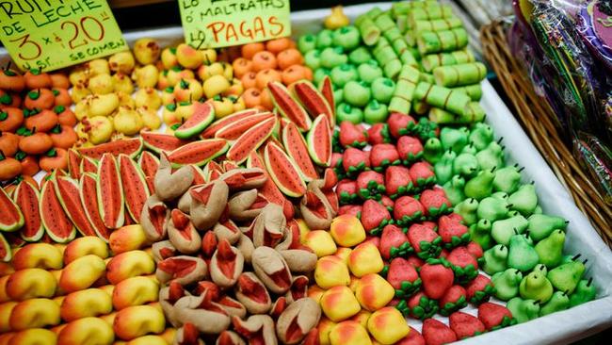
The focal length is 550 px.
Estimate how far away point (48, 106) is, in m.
0.502
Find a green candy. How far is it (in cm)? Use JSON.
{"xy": [551, 249], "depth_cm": 41.9}
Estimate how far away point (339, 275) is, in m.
0.398
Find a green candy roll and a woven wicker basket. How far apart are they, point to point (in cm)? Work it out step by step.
Green candy roll: at (447, 59), depth: about 53.4 cm
Woven wicker basket: at (542, 127), depth: about 50.2 cm
Offset in the image plane: about 10.4 cm
Depth offset = 53.4 - 50.2 = 3.2 cm
Total distance = sqrt(offset in the image plane^2 + depth offset^2) = sqrt(10.4^2 + 3.2^2) = 10.9 cm
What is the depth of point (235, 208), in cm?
39.7
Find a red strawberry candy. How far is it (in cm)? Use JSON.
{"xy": [436, 278], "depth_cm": 39.7}
